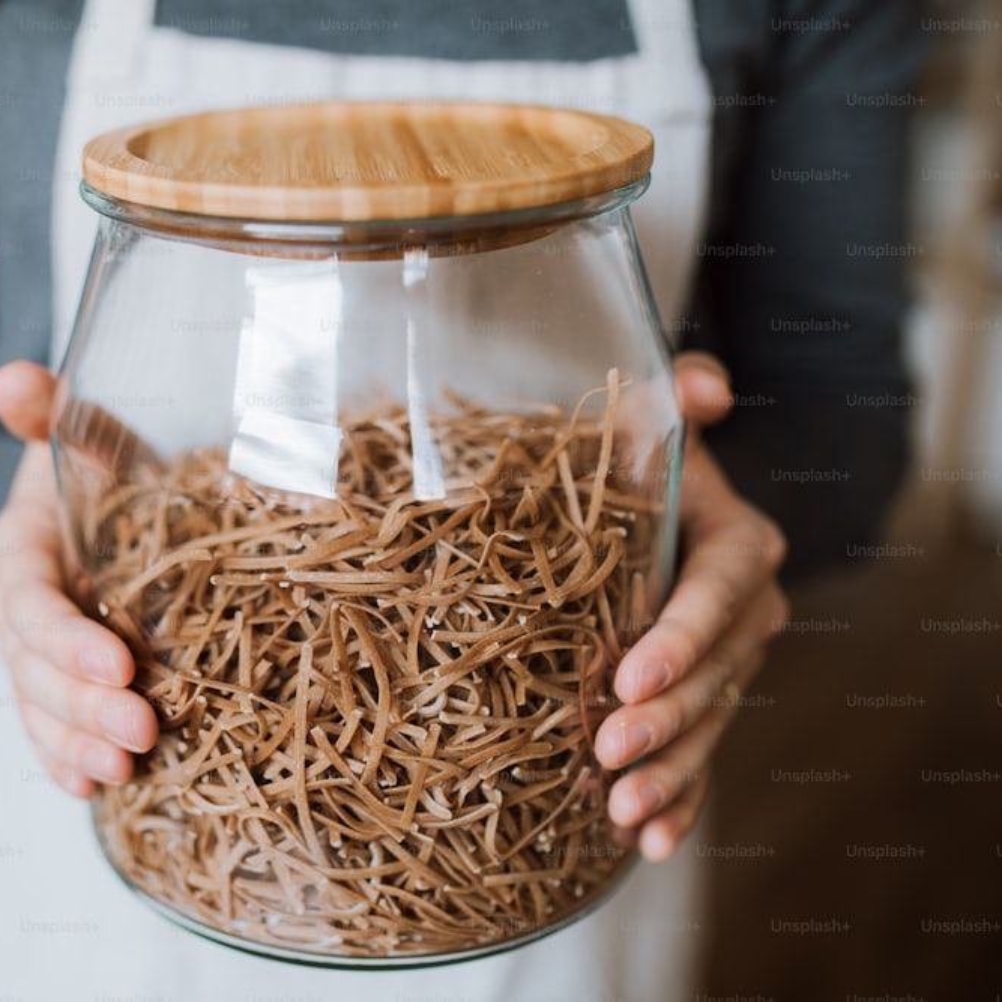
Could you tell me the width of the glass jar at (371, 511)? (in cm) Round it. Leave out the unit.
15

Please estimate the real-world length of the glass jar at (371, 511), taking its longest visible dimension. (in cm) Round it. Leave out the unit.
21

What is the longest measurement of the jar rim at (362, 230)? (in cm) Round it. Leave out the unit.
13

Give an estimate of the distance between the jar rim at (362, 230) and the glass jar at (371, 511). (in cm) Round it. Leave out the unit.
7

